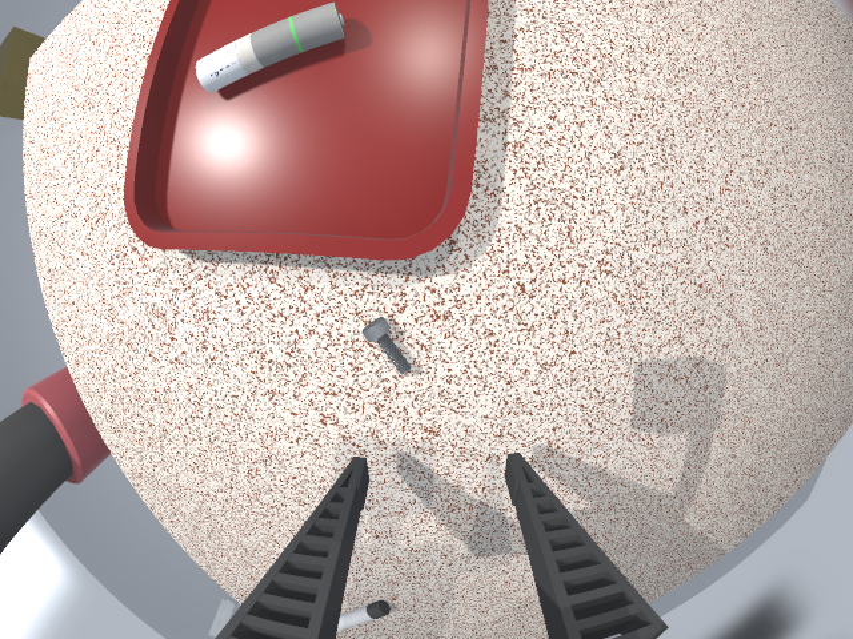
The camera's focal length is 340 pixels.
> Which side would I find the battery seen at (269, 45) on relative to my fingers, left or right?
Left, as far as I can tell.
> Is the bolt seen at (385, 342) at a distance of less than 100 millimeters from the tips of the gripper fingers? (Y/N)
Y.
> How far must I translate sideways so my jaws align with the marker seen at (363, 614)? (in millimeters)
Best guess: 55 millimeters to the left.
